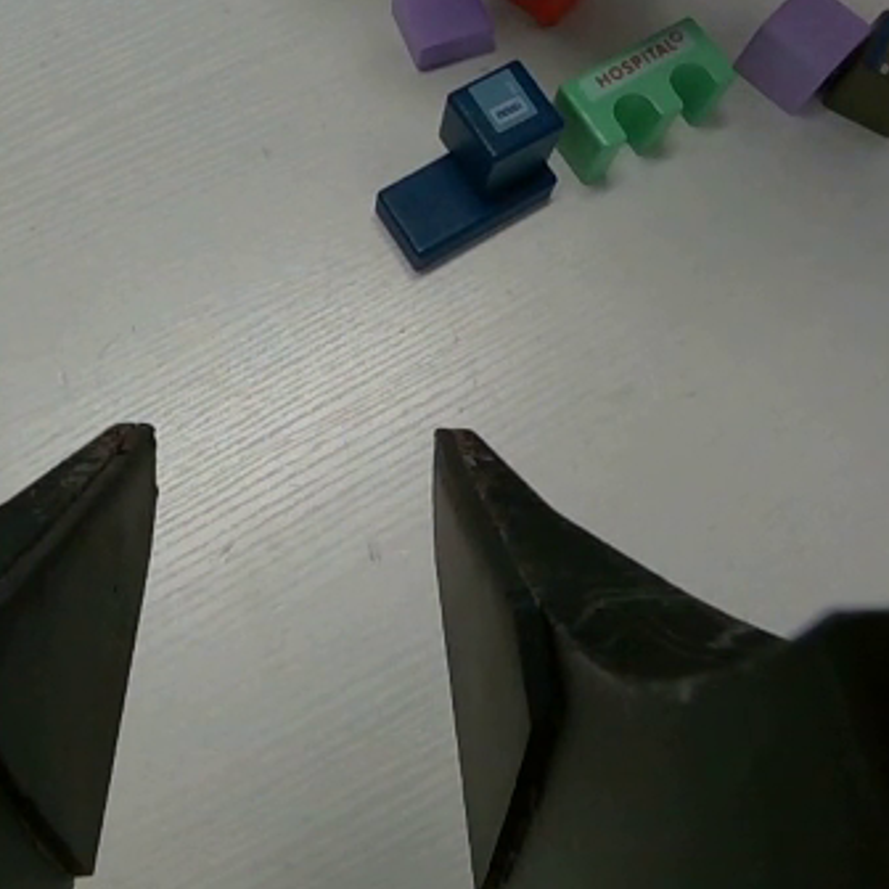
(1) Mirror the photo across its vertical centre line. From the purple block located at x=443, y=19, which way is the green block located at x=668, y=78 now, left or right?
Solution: left
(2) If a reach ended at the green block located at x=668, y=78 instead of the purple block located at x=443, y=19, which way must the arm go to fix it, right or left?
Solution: left
